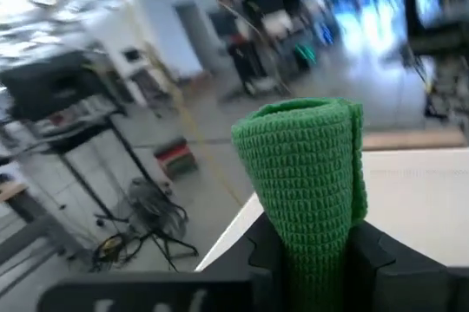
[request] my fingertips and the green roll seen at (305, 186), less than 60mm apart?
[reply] Yes
